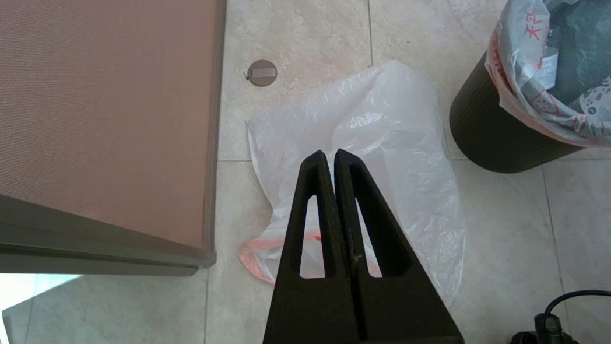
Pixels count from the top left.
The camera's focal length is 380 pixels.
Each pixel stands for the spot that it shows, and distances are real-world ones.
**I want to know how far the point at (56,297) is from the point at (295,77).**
23 in

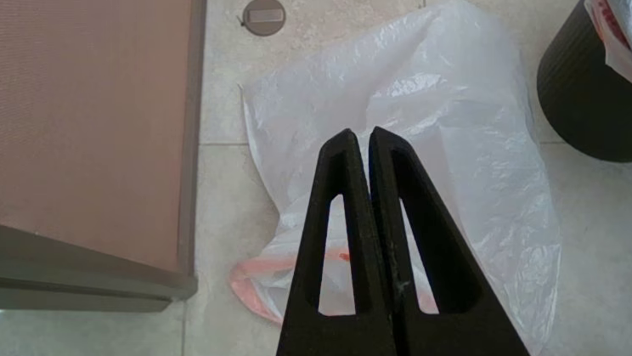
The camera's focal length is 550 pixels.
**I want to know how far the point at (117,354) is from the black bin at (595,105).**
24 in

